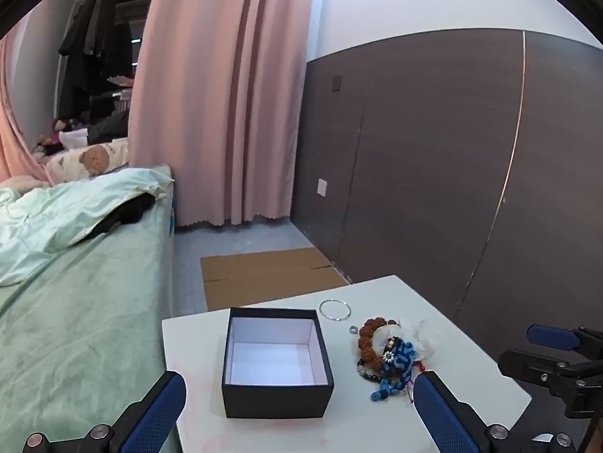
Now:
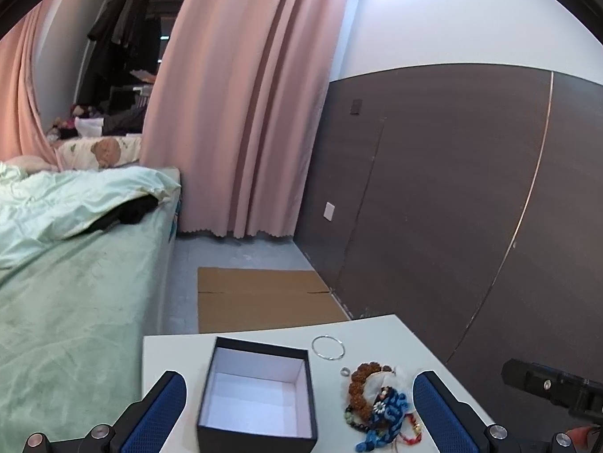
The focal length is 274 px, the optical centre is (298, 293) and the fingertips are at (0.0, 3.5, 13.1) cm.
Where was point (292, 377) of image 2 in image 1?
[304, 339]
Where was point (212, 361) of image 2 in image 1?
[229, 331]
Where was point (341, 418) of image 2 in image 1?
[354, 371]
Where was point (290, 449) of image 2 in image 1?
[310, 402]
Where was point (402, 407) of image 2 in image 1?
[409, 354]
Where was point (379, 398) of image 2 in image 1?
[387, 348]
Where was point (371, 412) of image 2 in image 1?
[381, 362]
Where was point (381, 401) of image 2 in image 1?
[389, 350]
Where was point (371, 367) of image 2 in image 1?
[377, 322]
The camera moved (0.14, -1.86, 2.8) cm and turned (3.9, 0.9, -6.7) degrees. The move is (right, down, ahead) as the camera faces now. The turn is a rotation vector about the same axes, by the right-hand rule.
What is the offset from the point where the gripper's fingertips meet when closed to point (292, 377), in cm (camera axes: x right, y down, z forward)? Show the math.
Match in image 1: (304, 339)
Lens distortion: too large to triangulate
Estimated depth ~ 31.7 cm
Right of the camera ~ -0.7 cm
Down from the camera ~ 10.1 cm
From the fingertips = (right, down, depth) - fingertips = (-0.7, 10.1, 31.7) - (0.0, 3.5, 13.1) = (-0.7, 6.6, 18.6) cm
Would closing now pinch that exact spot? no
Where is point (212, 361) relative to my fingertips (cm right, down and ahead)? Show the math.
Match in image 1: (229, 331)
Lens distortion: too large to triangulate
Estimated depth ~ 26.6 cm
Right of the camera ~ -8.8 cm
Down from the camera ~ 7.1 cm
From the fingertips = (right, down, depth) - fingertips = (-8.8, 7.1, 26.6) - (0.0, 3.5, 13.1) = (-8.8, 3.6, 13.5) cm
Would closing now pinch that exact spot? no
